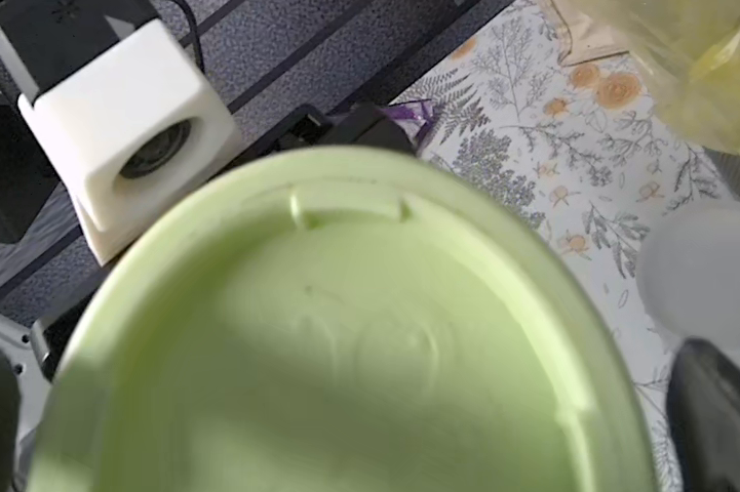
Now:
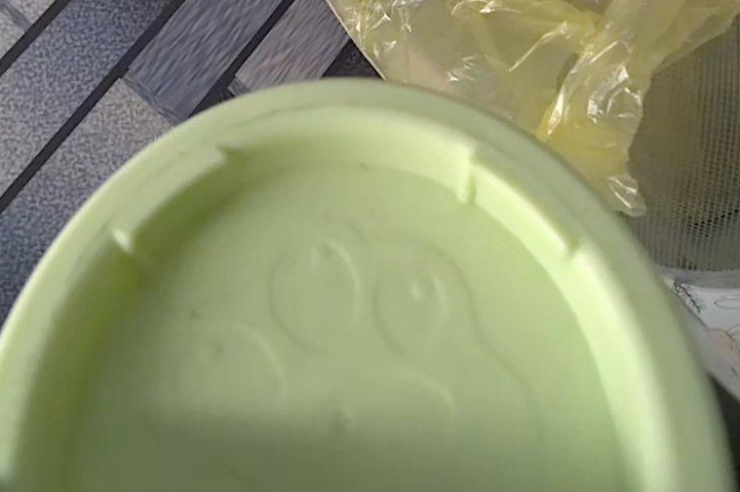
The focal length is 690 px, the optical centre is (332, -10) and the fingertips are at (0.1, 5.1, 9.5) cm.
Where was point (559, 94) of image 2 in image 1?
[736, 33]
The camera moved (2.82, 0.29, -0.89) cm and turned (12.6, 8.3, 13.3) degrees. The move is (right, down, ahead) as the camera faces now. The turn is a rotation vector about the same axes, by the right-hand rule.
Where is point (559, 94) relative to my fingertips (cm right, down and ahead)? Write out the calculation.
Same point in image 1: (736, 33)
Lens distortion: small
Corrected for the turn = (736, 33) rotated by (-12.6, -8.3, -13.3) degrees = (635, 100)
Shift in x = 635 - 559 = 76 px
Pixels from centre = 635 - 332 = 303 px
Depth = (focal length * move right - pixels from centre * move ahead) / shift = (690 * 2.82 - 303 * (-0.89)) / 76 = (1945.8 - (-269.67)) / 76 = 2215.47 / 76 = 29.2 cm
Right of the camera: about 9.6 cm
Down from the camera: about 4.1 cm
From the fingertips = (right, down, depth) - fingertips = (9.6, 4.1, 29.2) - (0.1, 5.1, 9.5) = (9.5, -1.0, 19.7) cm
Between the fingers? no
